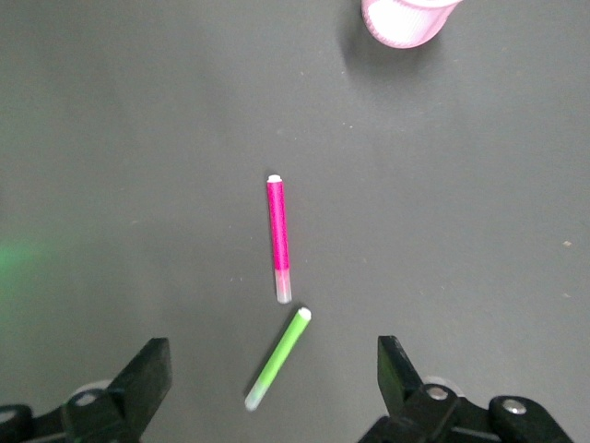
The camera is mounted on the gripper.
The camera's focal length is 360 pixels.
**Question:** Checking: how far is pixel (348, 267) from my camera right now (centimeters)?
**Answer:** The depth of pixel (348, 267) is 37.6 centimeters.

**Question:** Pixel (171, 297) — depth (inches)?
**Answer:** Pixel (171, 297) is at a depth of 15.7 inches.

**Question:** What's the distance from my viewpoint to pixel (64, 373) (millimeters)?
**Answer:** Along the camera's viewing axis, pixel (64, 373) is 424 millimeters out.

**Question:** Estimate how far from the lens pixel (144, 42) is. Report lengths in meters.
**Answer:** The estimated depth of pixel (144, 42) from the camera is 0.359 meters.

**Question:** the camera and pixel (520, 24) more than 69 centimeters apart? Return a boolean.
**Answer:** False

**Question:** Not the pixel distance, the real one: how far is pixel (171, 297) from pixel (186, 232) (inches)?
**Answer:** The real-world distance between pixel (171, 297) and pixel (186, 232) is approximately 3.1 inches.

